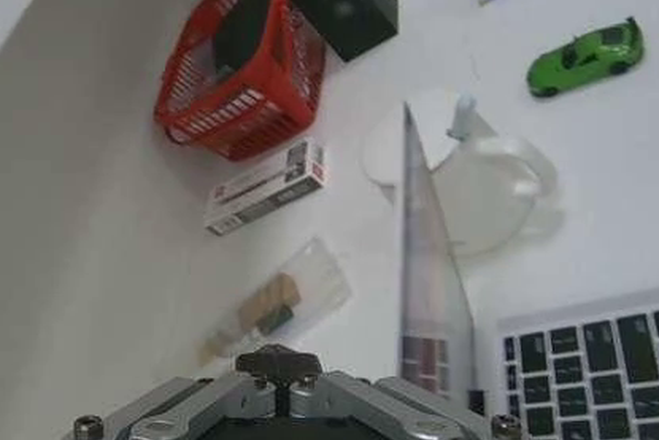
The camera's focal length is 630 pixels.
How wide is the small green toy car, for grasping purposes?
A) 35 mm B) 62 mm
A
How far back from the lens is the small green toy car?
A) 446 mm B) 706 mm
A
